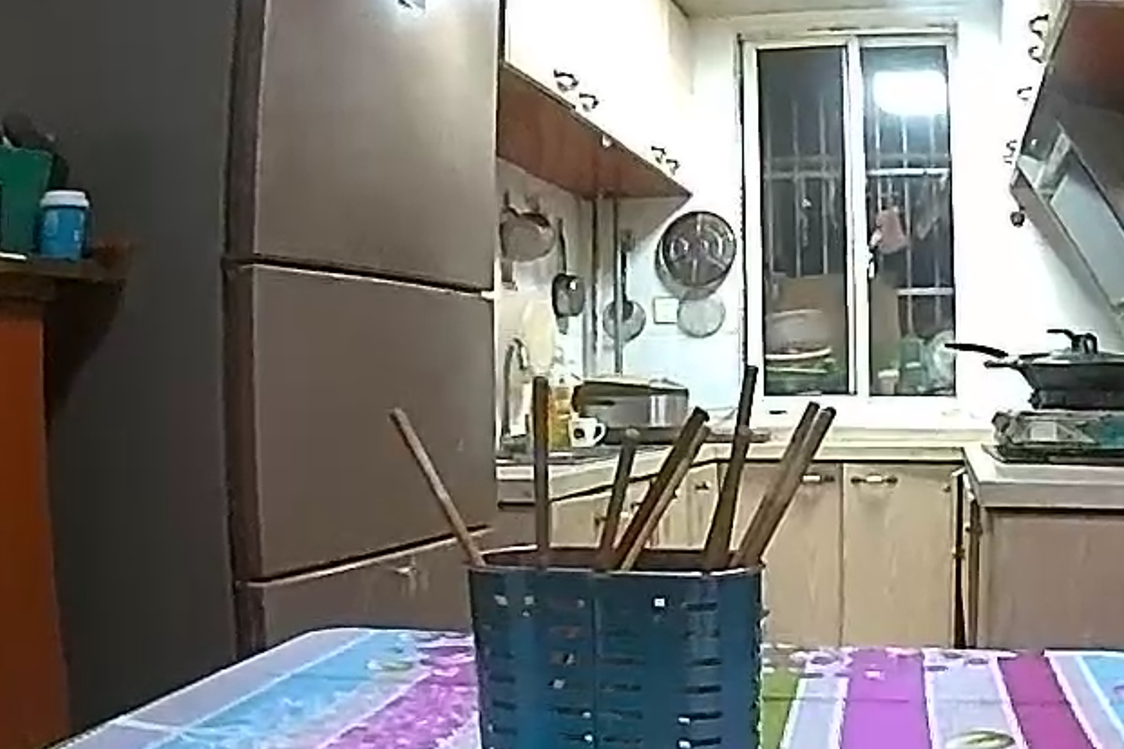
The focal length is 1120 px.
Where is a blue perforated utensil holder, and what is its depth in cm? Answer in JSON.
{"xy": [610, 681], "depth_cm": 53.7}
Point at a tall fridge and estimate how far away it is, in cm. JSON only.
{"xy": [248, 35], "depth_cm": 107.9}
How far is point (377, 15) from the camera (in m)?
1.262
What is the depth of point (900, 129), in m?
3.810
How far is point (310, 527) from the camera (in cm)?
121.7
